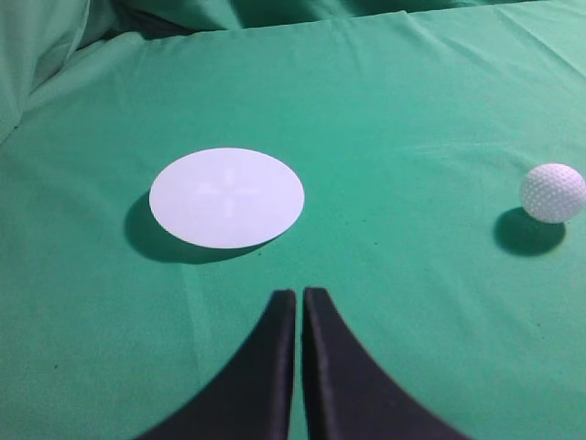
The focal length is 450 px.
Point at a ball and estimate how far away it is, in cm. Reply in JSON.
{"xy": [552, 192], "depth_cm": 29.0}
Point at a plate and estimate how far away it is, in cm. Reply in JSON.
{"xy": [227, 197], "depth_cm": 35.0}
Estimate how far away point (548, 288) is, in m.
0.272
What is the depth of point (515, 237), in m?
0.305
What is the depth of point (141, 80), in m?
0.551
